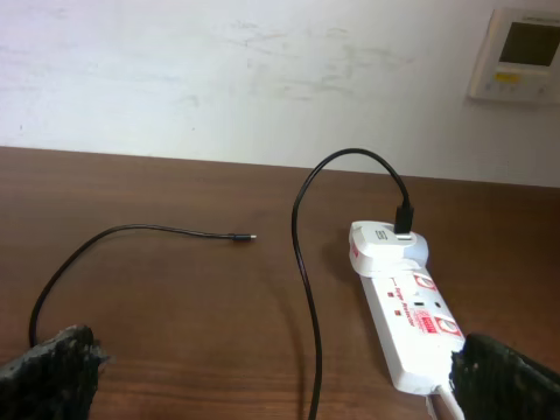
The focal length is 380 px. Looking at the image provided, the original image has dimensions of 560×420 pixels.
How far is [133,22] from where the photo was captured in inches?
20.47

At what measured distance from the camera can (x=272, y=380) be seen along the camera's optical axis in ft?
0.926

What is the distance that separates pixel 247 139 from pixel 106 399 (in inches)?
17.16

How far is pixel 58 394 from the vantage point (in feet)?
0.262

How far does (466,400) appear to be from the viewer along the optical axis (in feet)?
0.299

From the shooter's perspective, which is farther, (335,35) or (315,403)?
(335,35)

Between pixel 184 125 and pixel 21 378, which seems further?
pixel 184 125

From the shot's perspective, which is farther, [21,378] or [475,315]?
[475,315]

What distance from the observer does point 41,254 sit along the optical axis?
1.250 ft

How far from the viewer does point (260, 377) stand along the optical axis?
11.20 inches

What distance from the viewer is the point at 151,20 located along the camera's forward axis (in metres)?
0.519

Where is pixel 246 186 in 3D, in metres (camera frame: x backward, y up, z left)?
(-0.560, 0.035, 0.049)

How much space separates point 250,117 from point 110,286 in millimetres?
344

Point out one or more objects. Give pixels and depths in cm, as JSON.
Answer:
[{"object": "scuffed white wall", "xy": [145, 70], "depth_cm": 55.3}, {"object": "beige wall panel", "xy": [537, 53], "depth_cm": 54.8}]

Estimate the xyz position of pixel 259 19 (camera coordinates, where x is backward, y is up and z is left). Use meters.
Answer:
(-0.525, 0.266, 0.028)

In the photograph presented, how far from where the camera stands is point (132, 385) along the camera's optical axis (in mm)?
268

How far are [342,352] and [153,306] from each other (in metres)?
0.169

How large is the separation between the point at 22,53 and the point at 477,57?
661 millimetres
